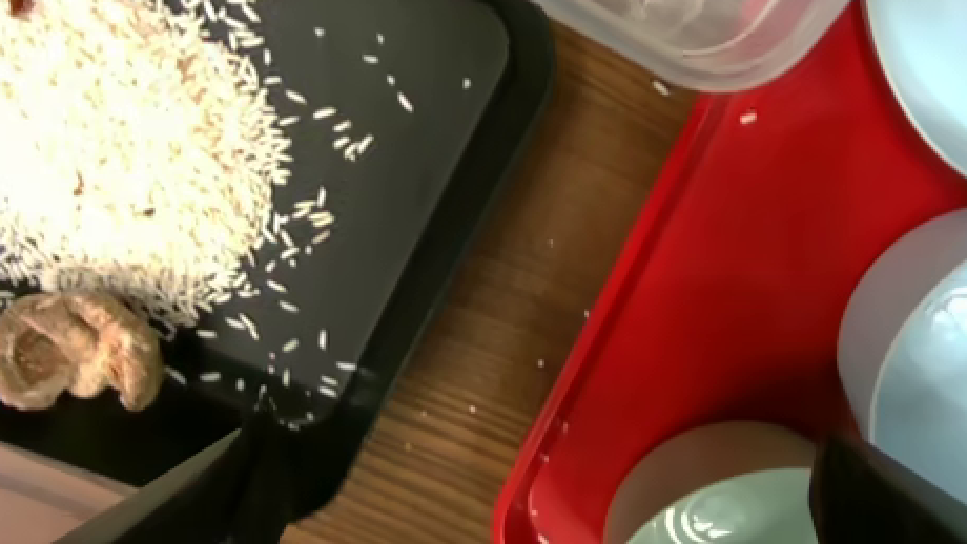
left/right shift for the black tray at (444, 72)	Left 33 millimeters
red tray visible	Yep
